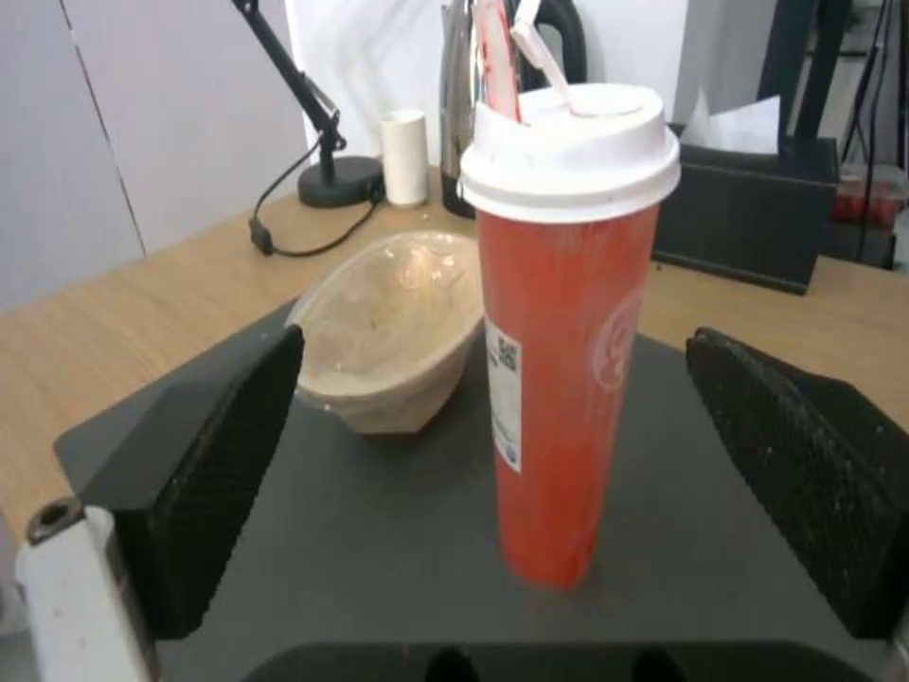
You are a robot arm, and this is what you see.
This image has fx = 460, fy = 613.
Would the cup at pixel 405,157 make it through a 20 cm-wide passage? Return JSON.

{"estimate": true}

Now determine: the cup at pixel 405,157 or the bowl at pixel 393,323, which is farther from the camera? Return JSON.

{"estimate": "cup"}

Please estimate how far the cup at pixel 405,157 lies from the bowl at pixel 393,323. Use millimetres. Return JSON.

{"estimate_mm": 312}

